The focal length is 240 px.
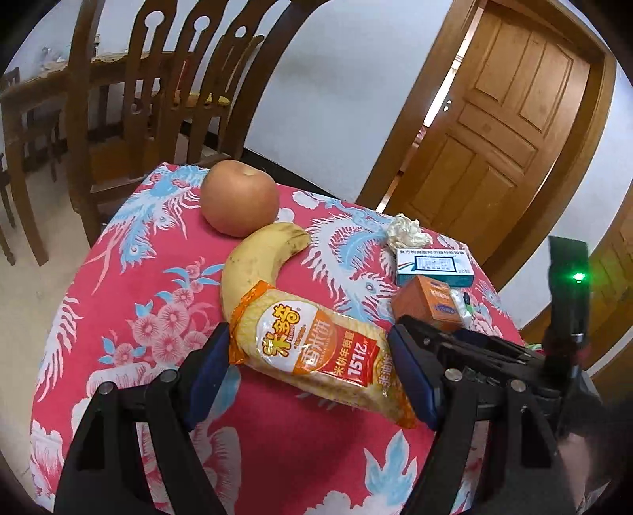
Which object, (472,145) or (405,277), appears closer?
(405,277)

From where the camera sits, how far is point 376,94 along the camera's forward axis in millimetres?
968

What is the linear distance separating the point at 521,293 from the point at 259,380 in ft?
4.98

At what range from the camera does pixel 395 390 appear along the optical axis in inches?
3.83

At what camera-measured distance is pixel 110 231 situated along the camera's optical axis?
16.7cm

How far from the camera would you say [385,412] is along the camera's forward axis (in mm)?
94

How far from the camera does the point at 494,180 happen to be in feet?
3.54

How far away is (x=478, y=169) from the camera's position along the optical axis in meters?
1.13

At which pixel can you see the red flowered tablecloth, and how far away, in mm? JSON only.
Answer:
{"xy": [119, 301], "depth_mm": 132}

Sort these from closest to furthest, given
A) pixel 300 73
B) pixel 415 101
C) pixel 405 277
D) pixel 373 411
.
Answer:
pixel 373 411, pixel 405 277, pixel 415 101, pixel 300 73

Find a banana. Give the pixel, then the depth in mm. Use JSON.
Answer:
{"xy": [253, 258], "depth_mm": 165}

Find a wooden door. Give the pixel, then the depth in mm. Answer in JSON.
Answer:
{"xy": [499, 119], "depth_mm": 916}

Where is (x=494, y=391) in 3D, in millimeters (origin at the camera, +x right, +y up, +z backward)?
(66, -47, -60)

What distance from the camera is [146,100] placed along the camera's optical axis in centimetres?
23.0

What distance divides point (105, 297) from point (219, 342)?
0.12 metres

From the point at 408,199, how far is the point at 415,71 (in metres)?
0.88

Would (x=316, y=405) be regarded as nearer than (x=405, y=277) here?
Yes

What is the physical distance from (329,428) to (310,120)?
140.2 centimetres

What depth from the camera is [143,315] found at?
0.14 meters

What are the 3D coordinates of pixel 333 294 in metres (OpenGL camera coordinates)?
(0.018, -0.029, -0.214)

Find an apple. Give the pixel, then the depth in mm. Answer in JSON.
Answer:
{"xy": [237, 202], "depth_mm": 186}
